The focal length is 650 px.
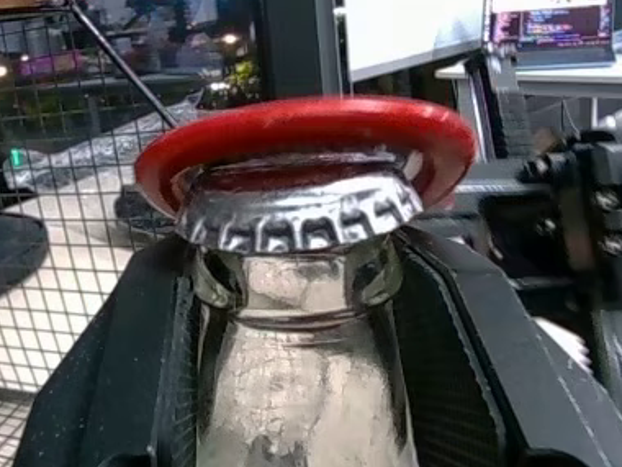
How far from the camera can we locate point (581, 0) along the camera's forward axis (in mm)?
1443

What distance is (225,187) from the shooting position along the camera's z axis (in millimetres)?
75

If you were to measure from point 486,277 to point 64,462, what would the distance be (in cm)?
5.0

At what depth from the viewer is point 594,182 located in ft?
0.481

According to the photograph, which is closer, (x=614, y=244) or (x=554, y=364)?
(x=554, y=364)

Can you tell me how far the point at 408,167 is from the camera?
0.083m

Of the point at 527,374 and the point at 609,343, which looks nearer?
the point at 527,374

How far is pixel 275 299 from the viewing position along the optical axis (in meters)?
0.074

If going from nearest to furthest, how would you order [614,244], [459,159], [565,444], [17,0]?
[565,444] → [459,159] → [614,244] → [17,0]

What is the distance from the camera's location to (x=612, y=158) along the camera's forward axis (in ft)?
0.483

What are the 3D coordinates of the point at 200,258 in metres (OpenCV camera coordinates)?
(-0.014, 0.003, 0.078)

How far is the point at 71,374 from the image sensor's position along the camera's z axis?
67 millimetres

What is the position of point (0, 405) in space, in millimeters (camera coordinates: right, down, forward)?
(-171, 95, 342)

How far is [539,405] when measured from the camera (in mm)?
63

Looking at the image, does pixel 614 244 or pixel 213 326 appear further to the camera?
pixel 614 244

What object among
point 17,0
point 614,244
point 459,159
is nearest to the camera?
point 459,159

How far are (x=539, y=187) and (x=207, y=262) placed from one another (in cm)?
10.4

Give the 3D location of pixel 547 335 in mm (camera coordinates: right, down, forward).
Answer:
(24, 10, 71)

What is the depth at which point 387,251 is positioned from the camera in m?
0.078

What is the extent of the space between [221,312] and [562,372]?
1.45 inches

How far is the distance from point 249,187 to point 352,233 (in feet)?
0.042
